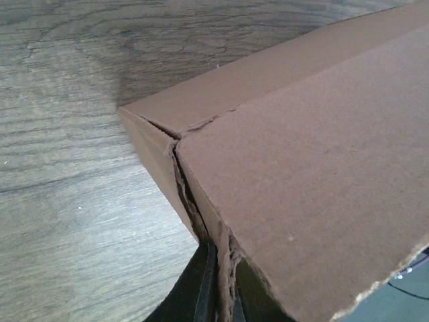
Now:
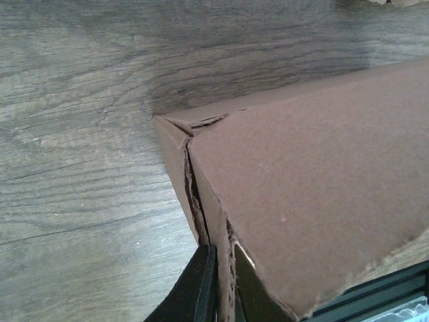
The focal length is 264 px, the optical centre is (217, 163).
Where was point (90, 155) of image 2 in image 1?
[13, 101]
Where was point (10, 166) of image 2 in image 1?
out of view
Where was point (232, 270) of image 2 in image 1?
on the gripper
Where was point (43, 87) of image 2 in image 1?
out of view
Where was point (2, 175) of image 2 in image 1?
out of view
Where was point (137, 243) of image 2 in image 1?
[79, 208]
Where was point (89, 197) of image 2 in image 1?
[14, 153]
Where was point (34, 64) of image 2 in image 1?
out of view
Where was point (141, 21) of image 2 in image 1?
out of view
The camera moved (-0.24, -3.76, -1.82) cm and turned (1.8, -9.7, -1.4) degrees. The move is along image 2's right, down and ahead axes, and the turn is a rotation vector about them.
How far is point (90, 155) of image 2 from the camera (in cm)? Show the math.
Match in image 1: (13, 101)
Lens distortion: small
Without the rotation = (13, 101) rotated by (-1.8, 9.7, 1.4) degrees = (79, 112)
Parallax in y = 112 − 155 = -43 px
Pixels from centre = 112 − 163 = -51 px
Depth = (focal length × move down − pixels from centre × move ahead) / parallax = (264 × (-3.76) − (-51) × (-1.82)) / (-43) = (-992.64 − 92.82) / (-43) = -1085.46 / (-43) = 25.2 cm
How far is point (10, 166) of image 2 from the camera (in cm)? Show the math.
Match in image 1: out of view, so can't triangulate
Estimated depth ≈ 23.0 cm
